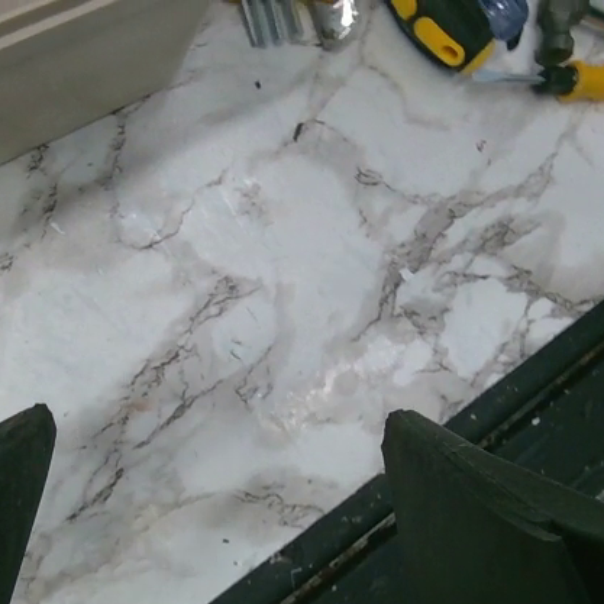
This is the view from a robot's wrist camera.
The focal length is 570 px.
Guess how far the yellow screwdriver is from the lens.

In this image, the depth of the yellow screwdriver is roughly 0.292 m.

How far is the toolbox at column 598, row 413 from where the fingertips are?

The distance separating the toolbox at column 598, row 413 from the fingertips is 0.255 m.

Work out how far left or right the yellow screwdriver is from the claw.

With respect to the gripper tips, the lateral displacement of the yellow screwdriver is 0.180 m right.

